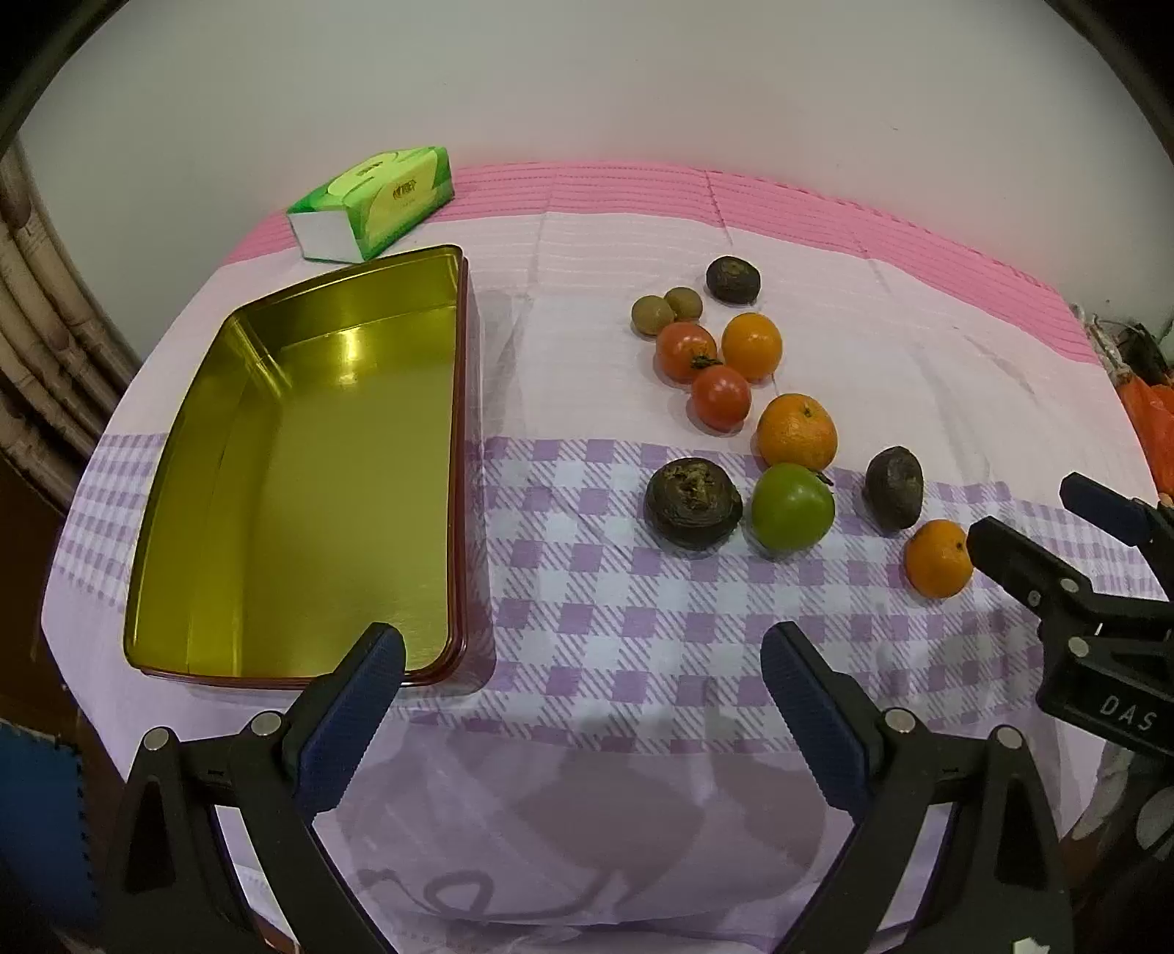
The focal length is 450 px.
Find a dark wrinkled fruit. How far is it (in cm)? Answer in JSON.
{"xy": [690, 498], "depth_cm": 17.7}
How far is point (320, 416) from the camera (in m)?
0.229
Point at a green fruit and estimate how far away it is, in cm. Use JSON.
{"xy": [792, 508], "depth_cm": 16.7}
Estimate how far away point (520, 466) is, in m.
0.211
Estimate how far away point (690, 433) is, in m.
0.219
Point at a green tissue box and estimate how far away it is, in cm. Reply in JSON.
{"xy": [352, 216], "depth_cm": 27.1}
